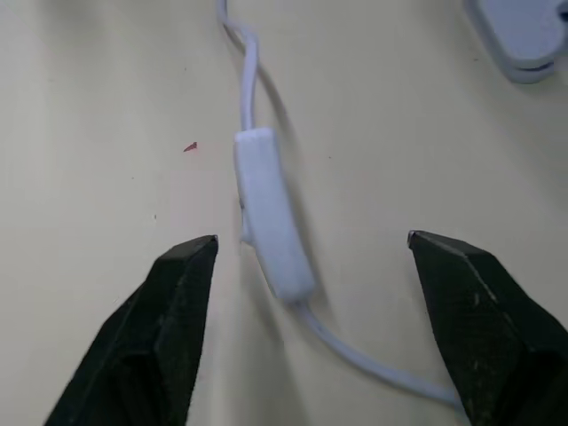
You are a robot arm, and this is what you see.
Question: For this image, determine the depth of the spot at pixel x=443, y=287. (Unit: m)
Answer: 0.083 metres

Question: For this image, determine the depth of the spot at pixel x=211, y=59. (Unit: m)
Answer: 0.170 metres

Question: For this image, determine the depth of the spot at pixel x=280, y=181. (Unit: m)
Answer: 0.107 metres

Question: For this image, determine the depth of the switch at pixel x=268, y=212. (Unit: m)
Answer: 0.104 metres

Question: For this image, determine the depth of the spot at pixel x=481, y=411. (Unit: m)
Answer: 0.068 metres

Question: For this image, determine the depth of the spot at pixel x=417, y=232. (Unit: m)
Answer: 0.098 metres

